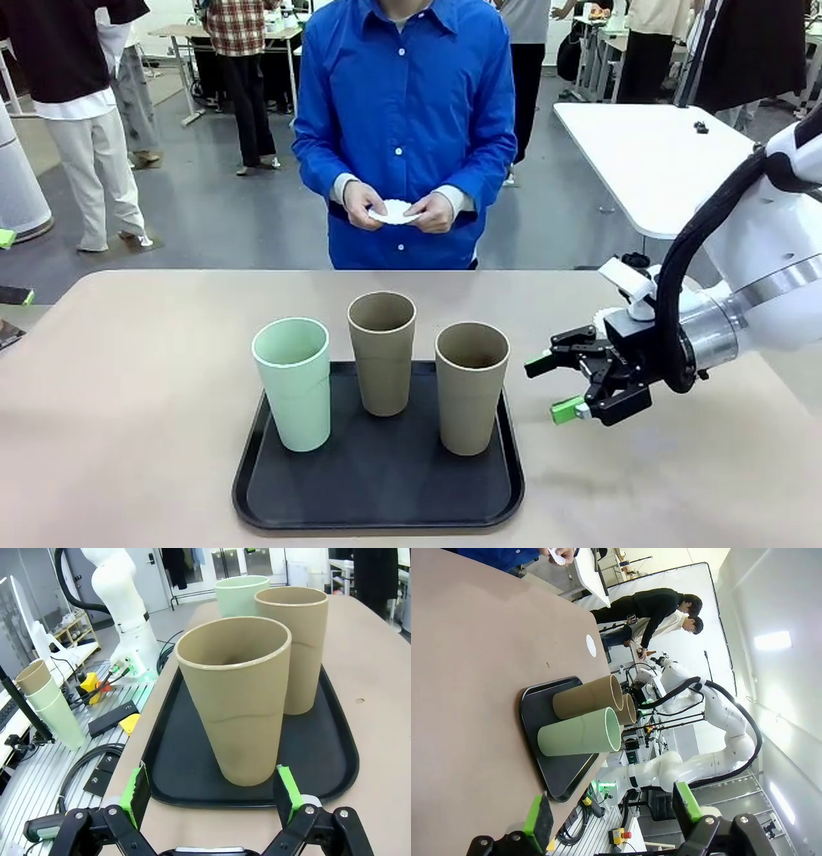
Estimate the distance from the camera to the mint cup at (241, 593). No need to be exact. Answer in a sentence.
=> The mint cup at (241, 593) sits about 29 centimetres away.
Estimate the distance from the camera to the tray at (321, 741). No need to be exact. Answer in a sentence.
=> The tray at (321, 741) sits about 26 centimetres away.
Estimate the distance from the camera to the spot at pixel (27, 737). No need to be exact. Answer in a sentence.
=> The spot at pixel (27, 737) sits about 60 centimetres away.
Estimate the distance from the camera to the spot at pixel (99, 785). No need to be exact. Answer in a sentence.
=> The spot at pixel (99, 785) sits about 44 centimetres away.
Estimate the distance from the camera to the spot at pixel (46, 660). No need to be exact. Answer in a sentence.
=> The spot at pixel (46, 660) sits about 72 centimetres away.
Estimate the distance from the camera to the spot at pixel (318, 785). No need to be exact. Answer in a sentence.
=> The spot at pixel (318, 785) sits about 22 centimetres away.
